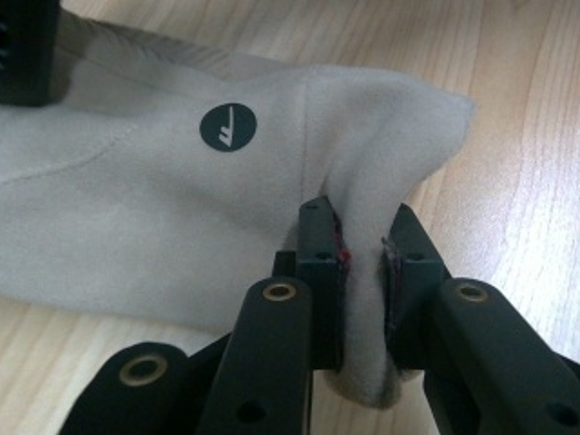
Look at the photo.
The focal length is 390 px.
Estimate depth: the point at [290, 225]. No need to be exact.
Roughly 0.11 metres from the viewpoint.
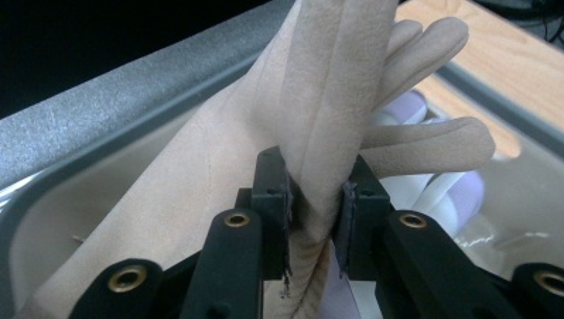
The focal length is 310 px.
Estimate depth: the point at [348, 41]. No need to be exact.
Roughly 0.07 metres from the viewpoint.
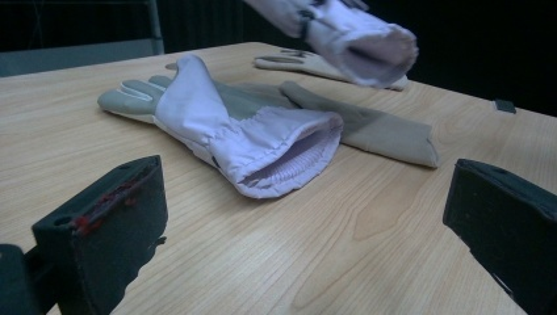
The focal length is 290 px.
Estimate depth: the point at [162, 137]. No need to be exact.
Roughly 0.26 metres from the viewpoint.
